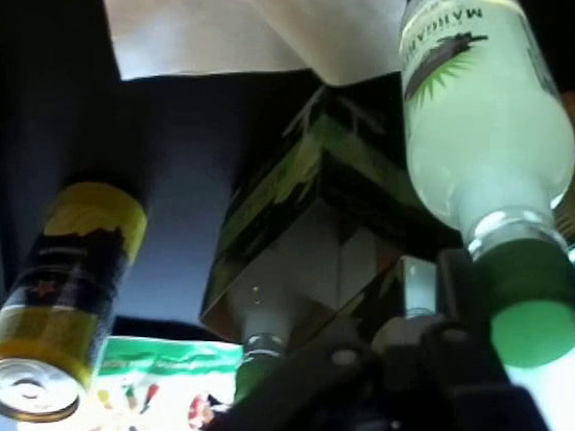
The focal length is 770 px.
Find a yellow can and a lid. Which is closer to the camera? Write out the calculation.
Yellow can: pixel (48, 334), depth ~ 38.7 cm
Lid: pixel (526, 271), depth ~ 16.0 cm
Compare the depths: 16.0 < 38.7
Answer: lid
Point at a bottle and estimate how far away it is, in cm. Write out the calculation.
Pixel: (488, 130)
Opposite edges: (410, 176), (573, 164)
Size in the image = sqrt((573 - 410)**2 + (176 - 164)**2) = 163 px
Physical size ~ 4.4 cm
Depth = focal length * physical size / size in the image = 770 * 4.4 / 163 = 20.8 cm
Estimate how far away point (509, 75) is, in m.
0.209
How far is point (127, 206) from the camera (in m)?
0.474
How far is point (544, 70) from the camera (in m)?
0.222
